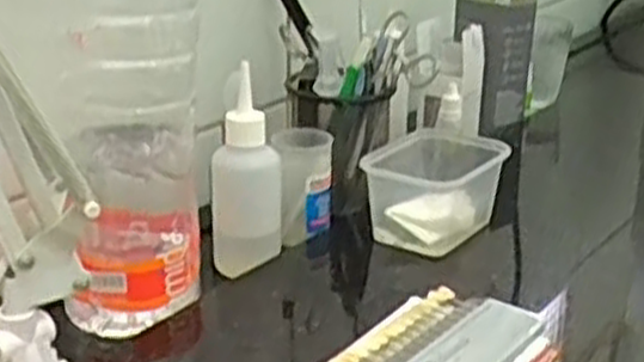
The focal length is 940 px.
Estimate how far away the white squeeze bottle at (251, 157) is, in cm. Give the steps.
Edge pixels: (244, 59), (243, 276)
Real size ≈ 14.7 cm
Apparent size = sqrt((244 - 243)^2 + (276 - 59)^2) = 217 px
Distance from the camera = focal length * real size / apparent size = 940 * 14.7 / 217 = 63.7 cm
